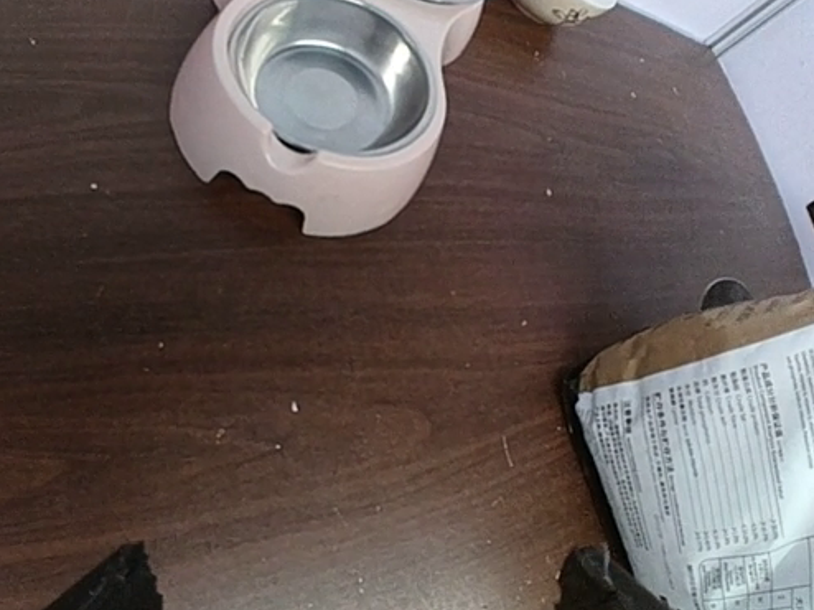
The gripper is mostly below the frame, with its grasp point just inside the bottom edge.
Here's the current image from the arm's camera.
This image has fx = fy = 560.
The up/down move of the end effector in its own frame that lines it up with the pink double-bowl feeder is 6.4 cm up.
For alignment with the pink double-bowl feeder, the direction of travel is left.
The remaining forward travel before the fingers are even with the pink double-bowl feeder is 27.2 cm.
